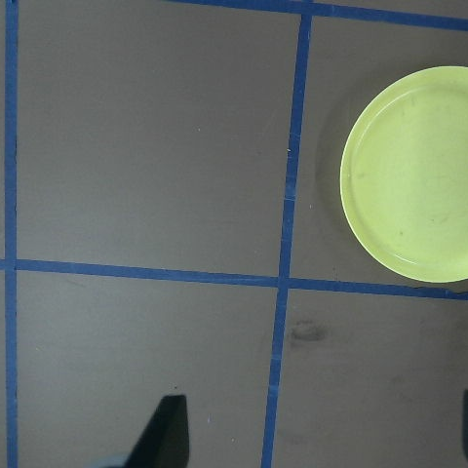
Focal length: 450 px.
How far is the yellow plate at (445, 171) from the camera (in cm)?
38.7
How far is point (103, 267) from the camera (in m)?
0.403
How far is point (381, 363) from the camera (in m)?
0.430
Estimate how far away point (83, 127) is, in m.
0.383
